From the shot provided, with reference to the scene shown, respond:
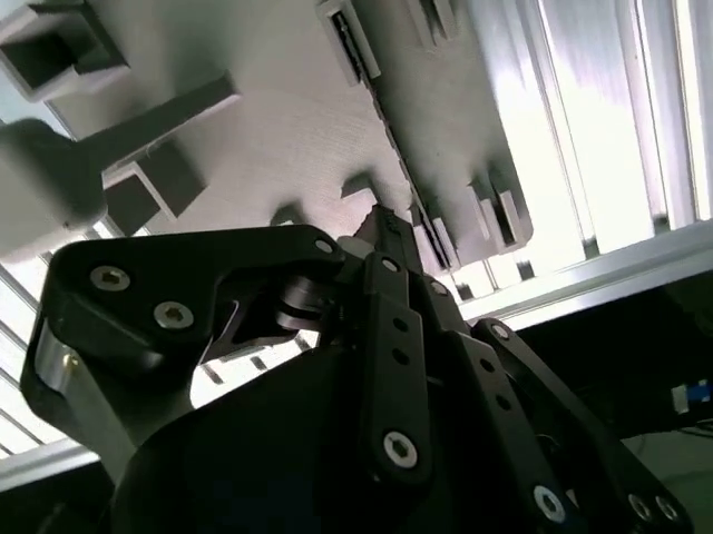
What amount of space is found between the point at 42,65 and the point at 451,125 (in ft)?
0.632

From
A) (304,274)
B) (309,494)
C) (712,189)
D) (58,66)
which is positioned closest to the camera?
(309,494)

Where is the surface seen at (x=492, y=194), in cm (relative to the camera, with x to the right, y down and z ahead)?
(7.3, -3.7, 23.5)

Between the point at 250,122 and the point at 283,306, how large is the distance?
5.84 inches

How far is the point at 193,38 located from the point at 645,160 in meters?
0.240

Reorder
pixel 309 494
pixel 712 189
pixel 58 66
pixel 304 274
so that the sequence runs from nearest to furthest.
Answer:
pixel 309 494, pixel 304 274, pixel 58 66, pixel 712 189

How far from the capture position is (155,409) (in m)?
0.072

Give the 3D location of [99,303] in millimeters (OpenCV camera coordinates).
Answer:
(-41, 6, 71)

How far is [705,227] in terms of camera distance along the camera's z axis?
251 millimetres

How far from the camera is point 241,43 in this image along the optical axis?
8.27 inches

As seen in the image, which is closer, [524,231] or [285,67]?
[285,67]

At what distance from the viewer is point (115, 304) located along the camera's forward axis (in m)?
0.073

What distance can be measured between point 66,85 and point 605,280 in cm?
30.7

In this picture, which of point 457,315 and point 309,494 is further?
point 457,315

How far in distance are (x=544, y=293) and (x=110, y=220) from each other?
25.5cm

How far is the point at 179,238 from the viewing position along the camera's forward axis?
0.307ft

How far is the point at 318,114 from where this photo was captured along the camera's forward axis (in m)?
0.225

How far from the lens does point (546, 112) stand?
0.223m

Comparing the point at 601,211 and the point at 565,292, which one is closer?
the point at 601,211

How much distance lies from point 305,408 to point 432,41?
16.6 centimetres

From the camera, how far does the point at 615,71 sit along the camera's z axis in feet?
0.695

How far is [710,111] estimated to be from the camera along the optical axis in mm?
218

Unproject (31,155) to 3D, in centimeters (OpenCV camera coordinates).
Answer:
(-7.5, -2.5, 10.1)
